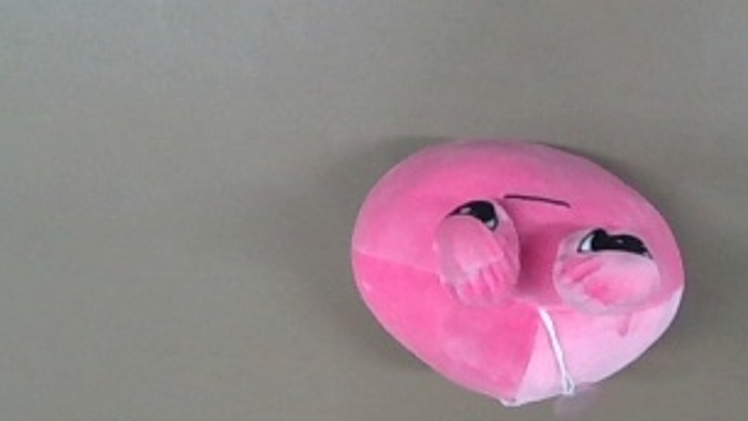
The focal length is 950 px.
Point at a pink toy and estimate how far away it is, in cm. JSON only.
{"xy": [517, 265], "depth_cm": 45.6}
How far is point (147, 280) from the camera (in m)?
0.63
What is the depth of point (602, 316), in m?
0.48
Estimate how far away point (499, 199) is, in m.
0.50
